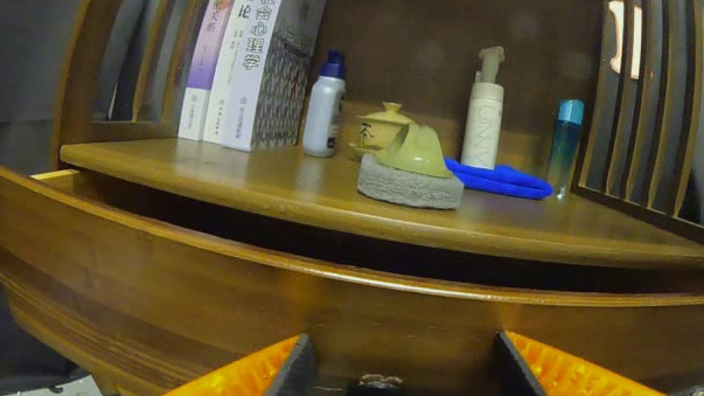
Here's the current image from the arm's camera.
> I'd like the distance from the camera to the blue cloth seen at (x=501, y=179). Measure in cm.
37.3 centimeters
> I want to know how far the blue cloth seen at (x=501, y=179) is from the point at (x=295, y=347). Measure in cm.
31.0 centimeters
> With the small yellow teapot seen at (x=381, y=125) as zero, what's the depth of the point at (x=418, y=82), in cm?
10.0 centimeters
> Range to the teal bottle seen at (x=565, y=144), in cm?
42.1 centimeters
